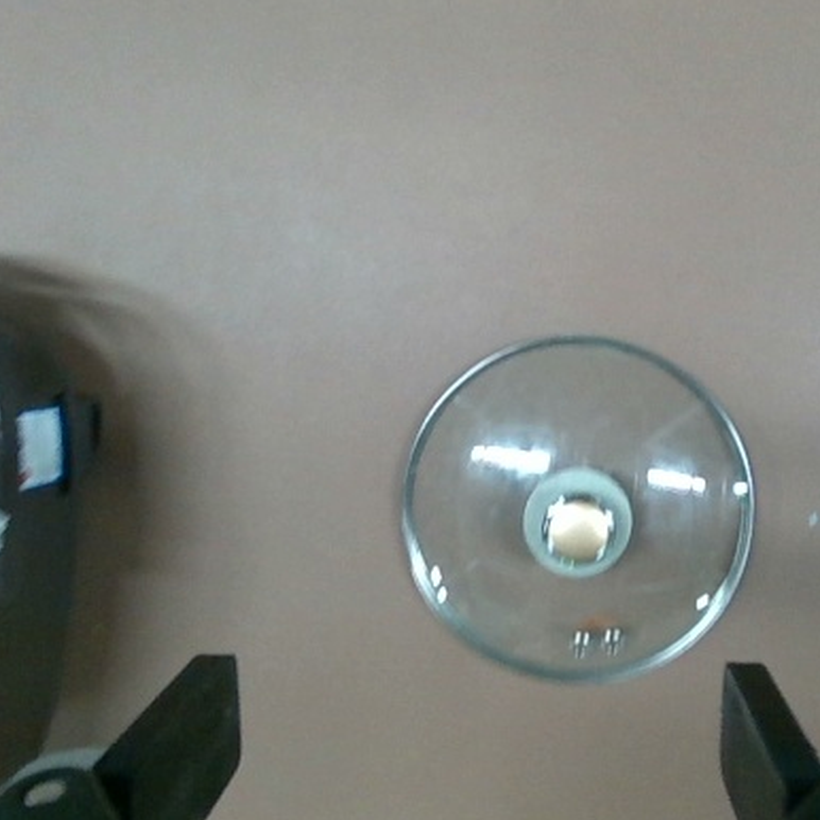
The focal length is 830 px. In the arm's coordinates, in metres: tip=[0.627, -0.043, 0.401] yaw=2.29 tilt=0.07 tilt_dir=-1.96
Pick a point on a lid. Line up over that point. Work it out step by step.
Lid: at (581, 481)
Where the gripper would land: (539, 472)
Gap right in the image ≈ 0.028 m
Gap up in the image ≈ -0.002 m
Image right, in the arm's axes = (cos(yaw), sin(yaw)) = (cos(2.29), sin(2.29)) = (-0.659, 0.752)
Image up, in the arm's axes = (-sin(yaw), cos(yaw)) = (-0.752, -0.659)
Move = gap right × image right + gap up × image up = 0.028 × (-0.659, 0.752) + (-0.002) × (-0.752, -0.659) = (-0.017, 0.022) m
New position = tip + move = (0.627, -0.043) + (-0.017, 0.022) = (0.610, -0.021) m
Length of the move = √((-0.017)² + 0.022²) = 0.028 m
Lined up already (within 0.02 m)? 0.028 ≥ 0.02, so no
